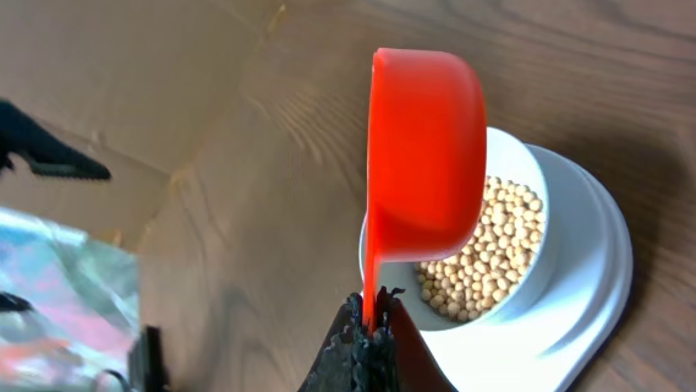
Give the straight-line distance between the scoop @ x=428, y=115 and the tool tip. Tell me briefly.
Approximately 5.6 cm.
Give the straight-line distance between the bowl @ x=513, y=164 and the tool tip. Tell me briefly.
Approximately 16.6 cm.
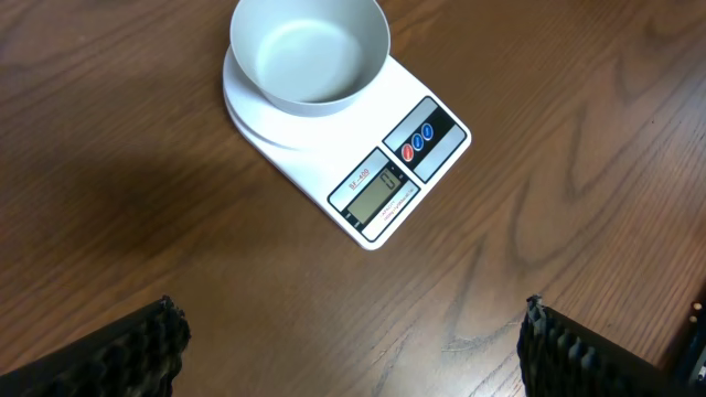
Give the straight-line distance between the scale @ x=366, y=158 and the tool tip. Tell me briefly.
Approximately 23.3 cm.
